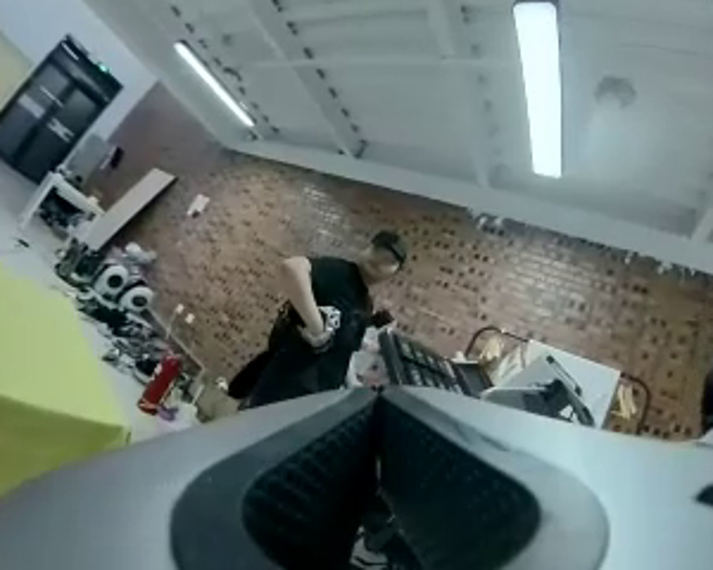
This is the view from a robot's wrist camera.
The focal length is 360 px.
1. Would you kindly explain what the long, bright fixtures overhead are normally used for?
They are normally used to light up a room.
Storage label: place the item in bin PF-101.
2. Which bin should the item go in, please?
PF-101
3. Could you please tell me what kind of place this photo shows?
An indoor workshop-like room
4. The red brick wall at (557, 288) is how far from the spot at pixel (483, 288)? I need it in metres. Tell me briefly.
About 0.50m.
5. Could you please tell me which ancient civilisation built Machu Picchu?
The Inca
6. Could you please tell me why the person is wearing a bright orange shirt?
The shirt is actually black.
